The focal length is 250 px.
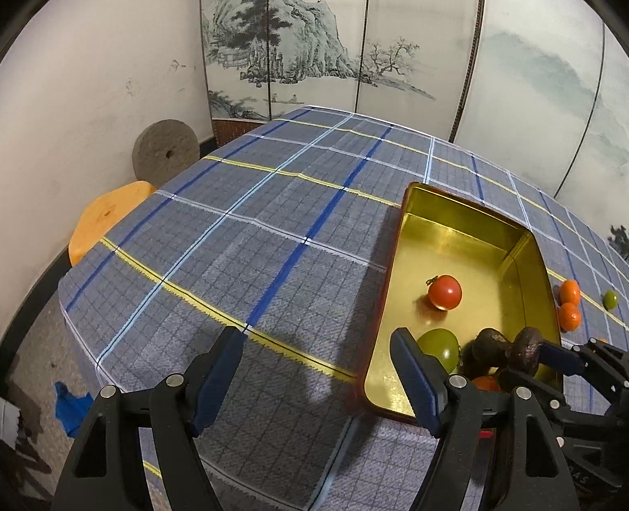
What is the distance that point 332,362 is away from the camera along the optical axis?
0.175m

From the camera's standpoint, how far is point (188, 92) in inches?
47.31

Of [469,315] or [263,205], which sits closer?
[469,315]

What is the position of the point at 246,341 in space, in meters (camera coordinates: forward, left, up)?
(0.182, 0.053, -0.067)

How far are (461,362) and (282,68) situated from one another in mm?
1377

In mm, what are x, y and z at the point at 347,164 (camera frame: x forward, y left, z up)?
(369, -51, 142)

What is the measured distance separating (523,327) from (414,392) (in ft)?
0.715

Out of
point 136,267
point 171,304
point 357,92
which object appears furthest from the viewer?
point 357,92

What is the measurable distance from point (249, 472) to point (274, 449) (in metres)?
0.025

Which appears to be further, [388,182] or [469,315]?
[388,182]

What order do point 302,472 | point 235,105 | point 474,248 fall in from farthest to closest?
point 235,105
point 474,248
point 302,472

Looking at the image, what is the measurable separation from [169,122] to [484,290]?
161.2 centimetres

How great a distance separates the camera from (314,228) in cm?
26.9

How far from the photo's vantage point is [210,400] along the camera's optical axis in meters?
0.069

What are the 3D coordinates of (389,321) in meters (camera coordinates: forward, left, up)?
(0.197, -0.063, -0.055)

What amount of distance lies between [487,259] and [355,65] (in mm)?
1061

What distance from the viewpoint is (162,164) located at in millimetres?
1215

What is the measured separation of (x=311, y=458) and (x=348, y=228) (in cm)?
22.2

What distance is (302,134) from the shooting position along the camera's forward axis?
17.60 inches

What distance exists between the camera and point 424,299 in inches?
8.35

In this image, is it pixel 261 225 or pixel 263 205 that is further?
pixel 263 205

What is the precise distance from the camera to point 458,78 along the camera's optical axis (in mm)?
593

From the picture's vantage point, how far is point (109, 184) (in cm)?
101.4
